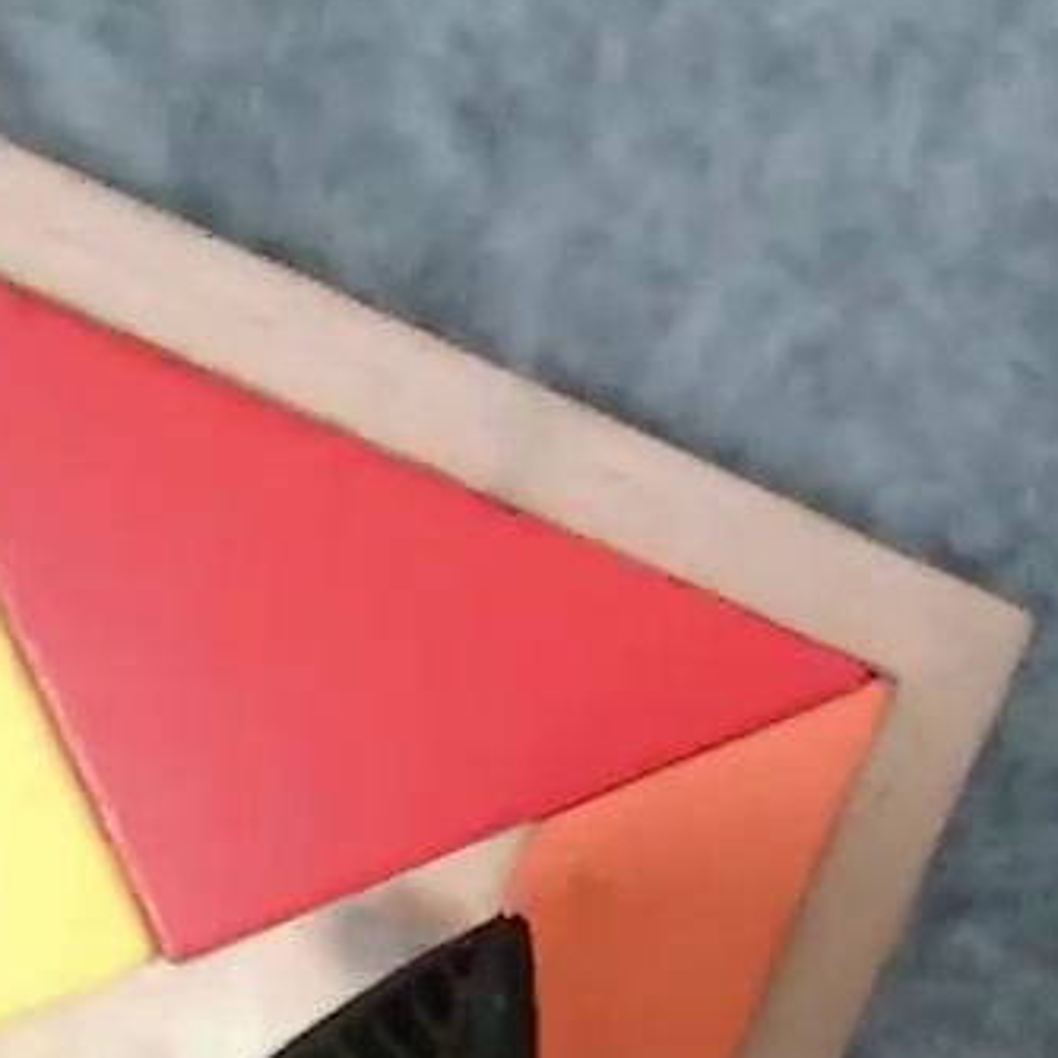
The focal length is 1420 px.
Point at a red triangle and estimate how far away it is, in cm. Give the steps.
Location: (324, 669)
Opposite edges: (142, 898), (347, 438)
Span in pixels = √((347 - 142)² + (898 - 438)²) = 504 px
True span ≈ 4.5 cm
Depth = focal length · true span / span in pixels = 1420 · 4.5 / 504 = 12.7 cm
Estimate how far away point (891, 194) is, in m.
0.138
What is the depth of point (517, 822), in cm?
13.2
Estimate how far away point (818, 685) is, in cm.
13.4
